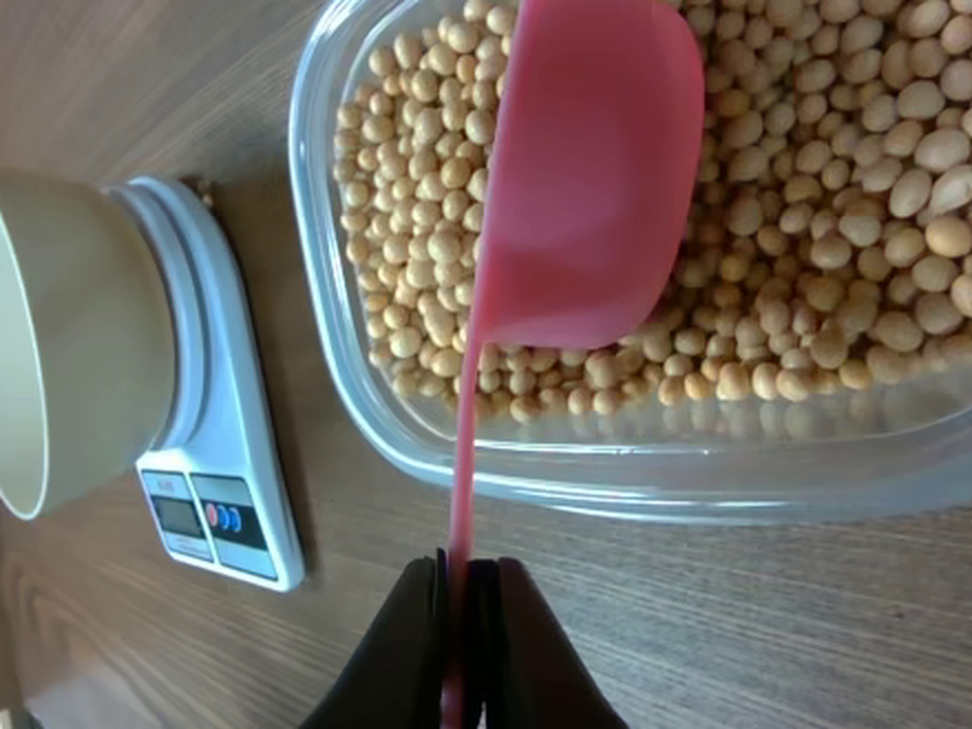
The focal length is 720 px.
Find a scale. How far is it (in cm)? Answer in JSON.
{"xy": [206, 471], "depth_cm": 37.1}
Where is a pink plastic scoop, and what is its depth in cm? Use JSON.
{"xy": [595, 157], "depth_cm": 11.8}
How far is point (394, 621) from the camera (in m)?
0.073
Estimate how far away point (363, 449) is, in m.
0.305
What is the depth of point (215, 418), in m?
0.349
